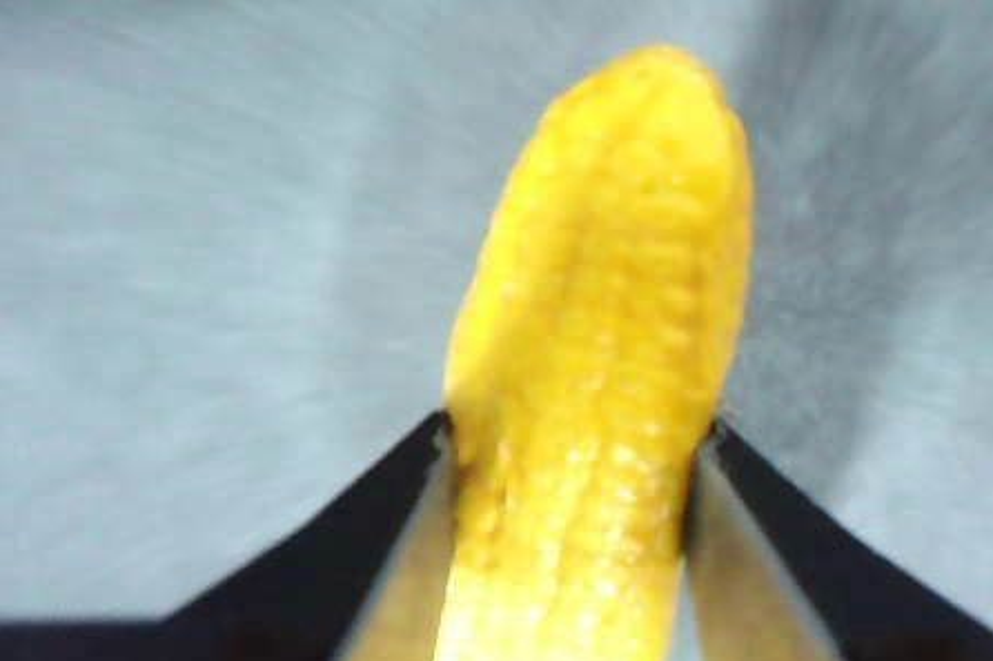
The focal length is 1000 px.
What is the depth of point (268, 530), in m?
0.22
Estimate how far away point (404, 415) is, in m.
0.21
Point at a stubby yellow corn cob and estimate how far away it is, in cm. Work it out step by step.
Pixel: (597, 323)
Endpoints: (447, 392), (692, 447)
Apparent span = √((692 − 447)² + (447 − 392)²) = 251 px
True span ≈ 3.1 cm
Distance from the camera = focal length × true span ÷ apparent span = 1000 × 3.1 ÷ 251 = 12.4 cm
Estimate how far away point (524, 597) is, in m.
0.12
